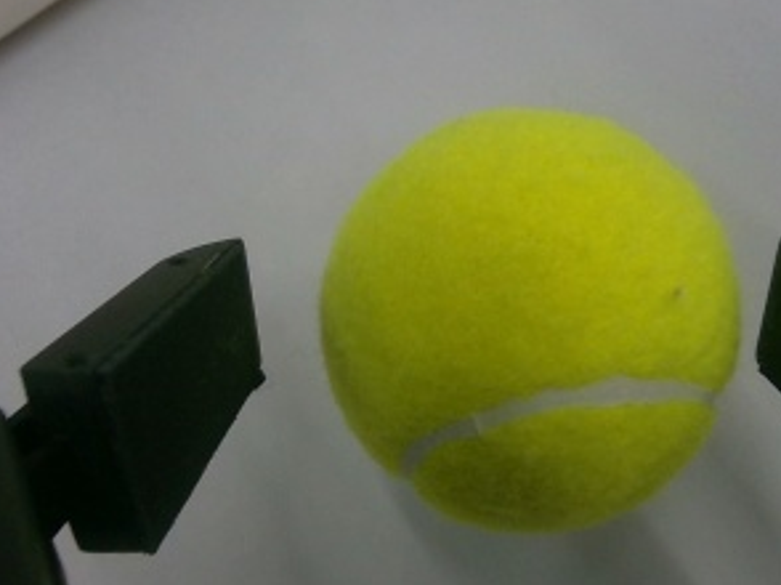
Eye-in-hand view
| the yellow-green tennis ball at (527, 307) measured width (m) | 0.058 |
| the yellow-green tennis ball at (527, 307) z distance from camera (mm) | 68 |
